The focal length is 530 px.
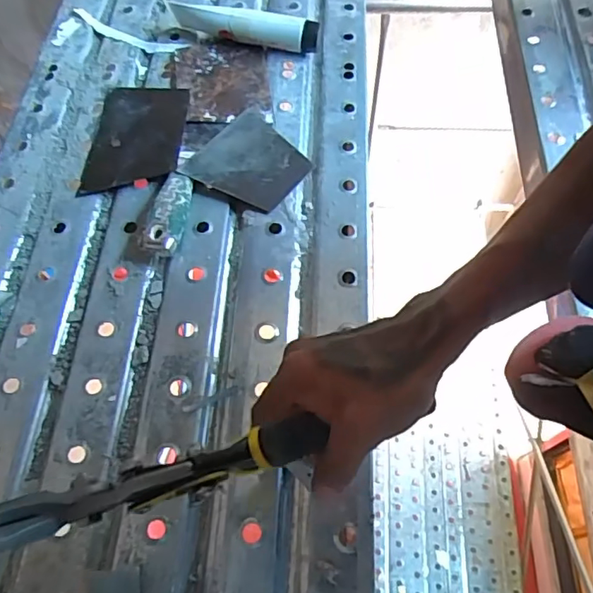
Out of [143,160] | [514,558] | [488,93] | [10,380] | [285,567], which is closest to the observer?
[285,567]

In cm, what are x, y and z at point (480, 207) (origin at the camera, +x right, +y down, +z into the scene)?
(75.5, -36.4, 217.6)

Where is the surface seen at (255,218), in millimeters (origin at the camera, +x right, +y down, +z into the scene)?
(-39, -74, 500)

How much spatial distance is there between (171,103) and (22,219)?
0.193 m

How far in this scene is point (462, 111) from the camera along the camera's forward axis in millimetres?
1756

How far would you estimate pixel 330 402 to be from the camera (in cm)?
27.6

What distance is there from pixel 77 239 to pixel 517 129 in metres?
1.665

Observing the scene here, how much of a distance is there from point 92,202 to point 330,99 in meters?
0.272

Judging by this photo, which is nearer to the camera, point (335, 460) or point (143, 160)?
point (335, 460)

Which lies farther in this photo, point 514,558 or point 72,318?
point 514,558

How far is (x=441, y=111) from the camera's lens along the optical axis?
5.738ft

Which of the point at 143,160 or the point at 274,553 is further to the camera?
the point at 143,160

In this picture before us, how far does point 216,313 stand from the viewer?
17.98 inches

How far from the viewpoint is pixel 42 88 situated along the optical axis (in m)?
0.607

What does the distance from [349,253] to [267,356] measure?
0.401 ft

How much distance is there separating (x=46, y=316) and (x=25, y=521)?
263 mm

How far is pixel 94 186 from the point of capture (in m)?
0.522

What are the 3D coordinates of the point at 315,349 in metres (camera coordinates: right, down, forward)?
(0.011, 0.029, 0.289)

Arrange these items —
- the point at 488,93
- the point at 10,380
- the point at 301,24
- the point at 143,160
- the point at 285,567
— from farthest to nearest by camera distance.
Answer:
the point at 488,93
the point at 301,24
the point at 143,160
the point at 10,380
the point at 285,567

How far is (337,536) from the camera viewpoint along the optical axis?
37.3 centimetres

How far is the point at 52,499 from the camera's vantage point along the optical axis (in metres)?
0.237

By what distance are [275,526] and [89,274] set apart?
0.278 m

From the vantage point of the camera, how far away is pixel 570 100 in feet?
1.885
